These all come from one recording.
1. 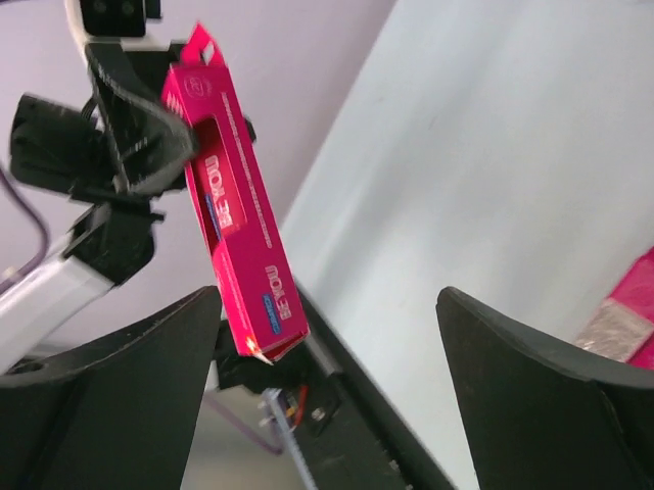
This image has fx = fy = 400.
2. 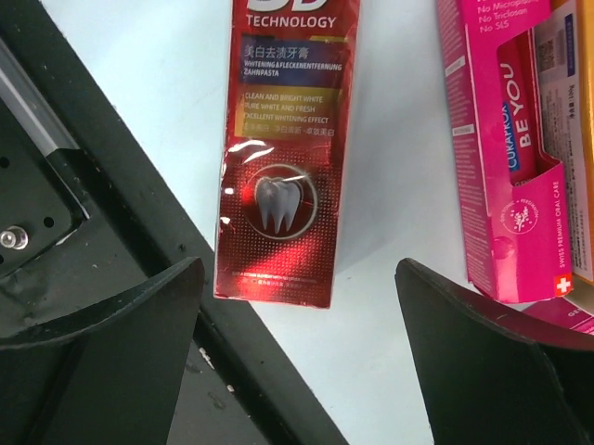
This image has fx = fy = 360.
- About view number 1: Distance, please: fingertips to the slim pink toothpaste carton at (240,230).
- 8.3cm
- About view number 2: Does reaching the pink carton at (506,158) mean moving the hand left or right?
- right
